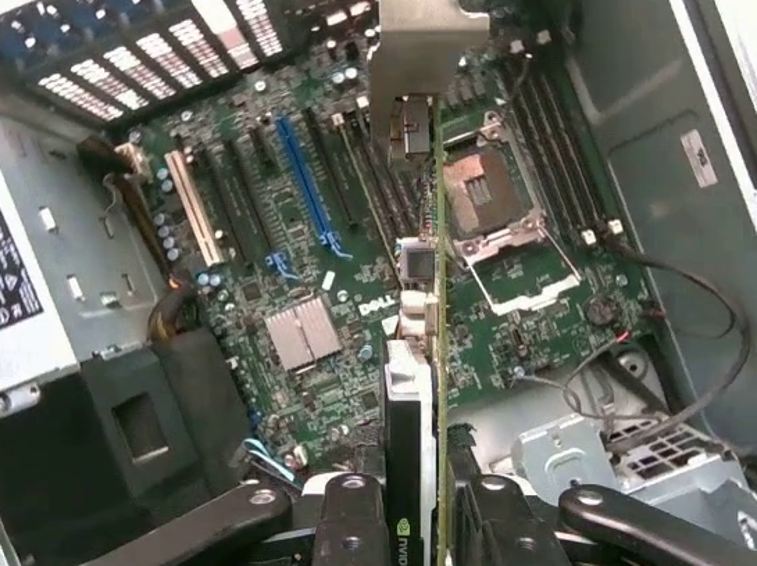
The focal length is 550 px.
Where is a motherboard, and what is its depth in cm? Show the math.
Location: (290, 221)
Endpoints: (316, 43), (468, 402)
Span in pixels = √((468 − 316)² + (402 − 43)²) = 390 px
Actual span ≈ 28.7 cm
Distance from the camera = focal length × actual span ÷ span in pixels = 550 × 28.7 ÷ 390 = 40.5 cm
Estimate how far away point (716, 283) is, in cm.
31.5
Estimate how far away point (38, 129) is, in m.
0.306
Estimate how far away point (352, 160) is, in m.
0.398
